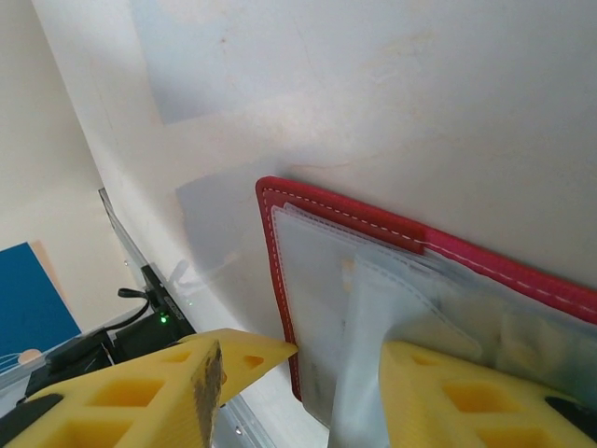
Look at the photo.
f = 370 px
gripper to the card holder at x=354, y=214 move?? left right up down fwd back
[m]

Right by 0.013m, then up by 0.033m, then forward by 0.015m

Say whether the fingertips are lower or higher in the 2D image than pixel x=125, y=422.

Higher

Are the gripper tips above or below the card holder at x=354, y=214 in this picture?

Below

